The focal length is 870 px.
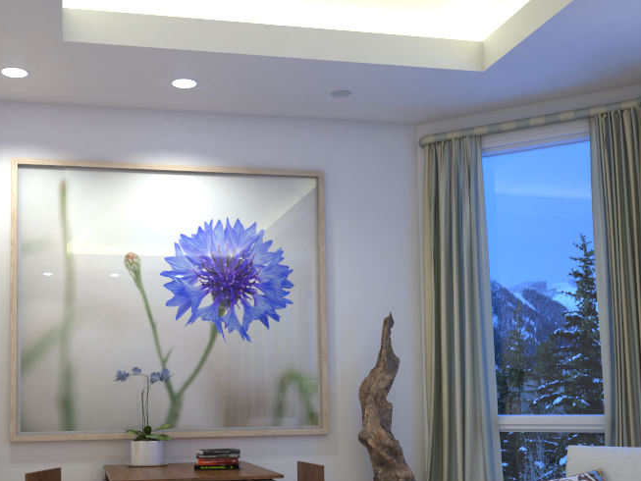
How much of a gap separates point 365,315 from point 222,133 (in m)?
1.28

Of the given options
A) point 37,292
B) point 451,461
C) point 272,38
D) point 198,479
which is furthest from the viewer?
point 451,461

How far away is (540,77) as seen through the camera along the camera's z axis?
4.50 metres

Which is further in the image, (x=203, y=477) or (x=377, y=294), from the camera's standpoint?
(x=377, y=294)

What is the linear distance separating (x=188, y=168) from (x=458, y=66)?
1.49m

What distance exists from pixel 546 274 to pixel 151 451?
230 cm

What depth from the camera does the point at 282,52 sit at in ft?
13.5

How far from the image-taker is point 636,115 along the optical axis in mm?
4575

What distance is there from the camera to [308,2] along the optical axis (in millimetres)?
4224

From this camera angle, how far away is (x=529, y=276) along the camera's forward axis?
483 cm

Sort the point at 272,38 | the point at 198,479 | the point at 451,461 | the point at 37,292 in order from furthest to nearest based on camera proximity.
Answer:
the point at 451,461 > the point at 37,292 > the point at 272,38 > the point at 198,479

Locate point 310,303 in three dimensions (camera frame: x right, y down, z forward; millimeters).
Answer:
(-54, 350, 4803)

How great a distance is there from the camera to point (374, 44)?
426 centimetres

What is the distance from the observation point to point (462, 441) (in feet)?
15.3

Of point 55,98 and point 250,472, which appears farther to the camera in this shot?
point 55,98

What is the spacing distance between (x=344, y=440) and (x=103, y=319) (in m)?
1.47

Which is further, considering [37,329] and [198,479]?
[37,329]

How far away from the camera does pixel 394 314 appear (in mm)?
4942

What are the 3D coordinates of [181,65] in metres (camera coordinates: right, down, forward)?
(-0.66, -0.82, 4.17)

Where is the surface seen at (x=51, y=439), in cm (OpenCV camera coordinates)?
(-137, 101, 427)

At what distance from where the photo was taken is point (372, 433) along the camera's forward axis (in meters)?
4.53

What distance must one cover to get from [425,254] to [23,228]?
2.20 metres

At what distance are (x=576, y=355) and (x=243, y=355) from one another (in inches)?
69.3
